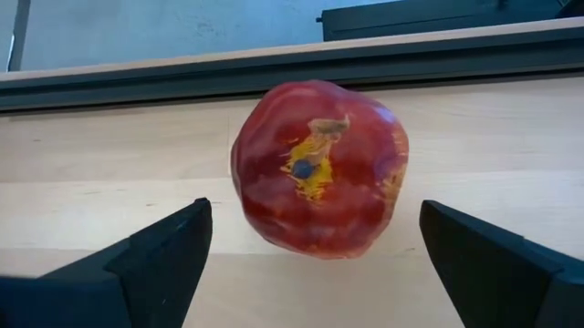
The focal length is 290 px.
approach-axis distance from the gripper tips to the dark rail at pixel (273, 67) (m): 0.099
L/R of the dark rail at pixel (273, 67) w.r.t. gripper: left
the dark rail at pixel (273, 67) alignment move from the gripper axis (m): left: 0.021; up: 0.048
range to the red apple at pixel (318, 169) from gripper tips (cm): 2.0
